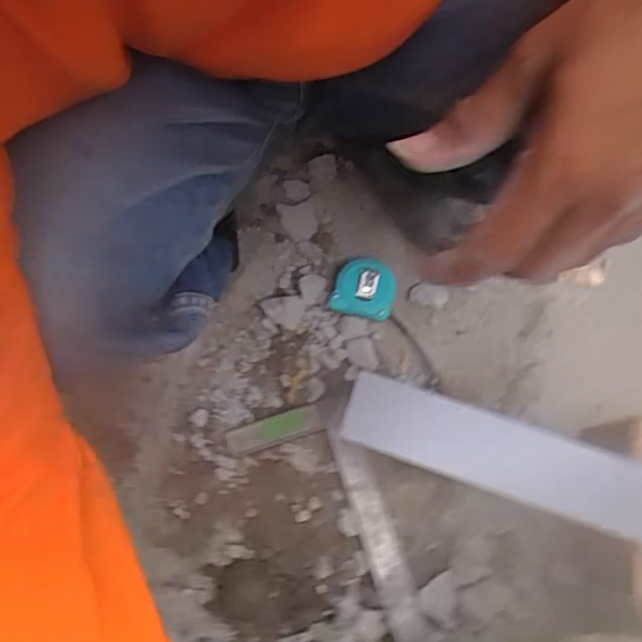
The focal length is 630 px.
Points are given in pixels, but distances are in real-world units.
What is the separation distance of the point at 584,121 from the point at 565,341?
0.52 meters

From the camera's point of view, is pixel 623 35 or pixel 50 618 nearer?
pixel 623 35

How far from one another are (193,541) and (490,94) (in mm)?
546

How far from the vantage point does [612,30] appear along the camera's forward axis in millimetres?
214

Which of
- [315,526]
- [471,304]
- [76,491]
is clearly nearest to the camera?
[76,491]

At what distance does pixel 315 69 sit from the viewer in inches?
16.69

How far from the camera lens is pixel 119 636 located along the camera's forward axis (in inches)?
11.89

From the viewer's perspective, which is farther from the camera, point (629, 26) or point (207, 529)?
point (207, 529)

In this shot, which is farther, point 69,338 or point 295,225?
point 295,225

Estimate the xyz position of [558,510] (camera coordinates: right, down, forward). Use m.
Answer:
(0.210, 0.167, 0.556)

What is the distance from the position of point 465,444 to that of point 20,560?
1.277 feet

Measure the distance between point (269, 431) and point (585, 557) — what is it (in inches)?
13.79

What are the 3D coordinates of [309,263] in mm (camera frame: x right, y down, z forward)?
(-13, -65, 711)

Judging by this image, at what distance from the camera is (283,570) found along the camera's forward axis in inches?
25.17

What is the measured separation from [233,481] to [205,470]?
0.108 feet

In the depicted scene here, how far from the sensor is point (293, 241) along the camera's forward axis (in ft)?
2.37

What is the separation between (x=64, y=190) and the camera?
29.7cm

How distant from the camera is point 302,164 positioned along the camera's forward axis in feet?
2.38

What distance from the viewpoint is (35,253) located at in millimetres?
278

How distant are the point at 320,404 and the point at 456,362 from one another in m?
0.16

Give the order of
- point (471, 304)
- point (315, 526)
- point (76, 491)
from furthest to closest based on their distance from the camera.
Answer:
1. point (471, 304)
2. point (315, 526)
3. point (76, 491)

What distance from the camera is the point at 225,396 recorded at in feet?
2.26

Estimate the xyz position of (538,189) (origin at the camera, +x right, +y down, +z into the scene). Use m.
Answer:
(0.081, -0.049, 0.234)
